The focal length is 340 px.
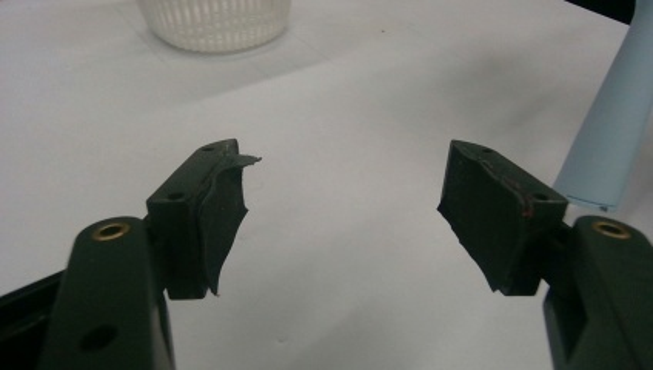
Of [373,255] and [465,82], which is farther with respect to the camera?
[465,82]

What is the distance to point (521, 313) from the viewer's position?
16.7cm

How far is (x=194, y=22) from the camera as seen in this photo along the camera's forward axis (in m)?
0.258

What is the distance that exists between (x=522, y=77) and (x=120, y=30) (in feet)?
1.224

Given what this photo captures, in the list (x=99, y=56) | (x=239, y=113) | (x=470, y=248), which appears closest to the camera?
(x=470, y=248)

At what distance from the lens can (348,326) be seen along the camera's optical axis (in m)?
0.153

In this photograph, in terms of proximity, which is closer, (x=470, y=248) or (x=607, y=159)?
(x=470, y=248)

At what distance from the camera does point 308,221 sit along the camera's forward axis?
0.187 metres

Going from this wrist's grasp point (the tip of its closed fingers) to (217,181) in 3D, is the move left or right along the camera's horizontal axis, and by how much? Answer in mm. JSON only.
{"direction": "left", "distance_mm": 32}

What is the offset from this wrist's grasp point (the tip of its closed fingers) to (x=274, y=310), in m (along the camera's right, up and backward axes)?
(-0.029, -0.062, -0.046)

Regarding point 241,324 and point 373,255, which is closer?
point 241,324

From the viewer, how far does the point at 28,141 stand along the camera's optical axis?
0.654ft

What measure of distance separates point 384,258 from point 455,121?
143mm

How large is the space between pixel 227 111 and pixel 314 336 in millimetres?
163

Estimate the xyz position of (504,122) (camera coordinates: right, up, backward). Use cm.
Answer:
(14.4, 5.1, -27.1)

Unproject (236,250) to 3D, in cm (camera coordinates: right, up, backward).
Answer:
(-4.6, -3.3, -17.1)

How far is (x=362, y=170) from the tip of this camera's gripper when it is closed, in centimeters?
11.1

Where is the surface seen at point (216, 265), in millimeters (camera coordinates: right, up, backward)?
(-29, -21, -87)

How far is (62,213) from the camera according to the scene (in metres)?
0.172

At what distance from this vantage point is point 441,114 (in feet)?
0.876

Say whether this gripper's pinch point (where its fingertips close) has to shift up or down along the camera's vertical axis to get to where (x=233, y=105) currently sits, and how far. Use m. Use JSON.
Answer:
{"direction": "up", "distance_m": 0.053}

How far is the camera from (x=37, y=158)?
19.2cm

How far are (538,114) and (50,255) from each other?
35.0 cm

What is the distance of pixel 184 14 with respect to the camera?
25.4 centimetres

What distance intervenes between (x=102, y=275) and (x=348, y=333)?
11.6cm

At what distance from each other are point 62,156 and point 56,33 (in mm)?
151

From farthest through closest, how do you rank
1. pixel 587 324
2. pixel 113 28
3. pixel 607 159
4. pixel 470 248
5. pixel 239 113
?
pixel 113 28
pixel 239 113
pixel 607 159
pixel 470 248
pixel 587 324
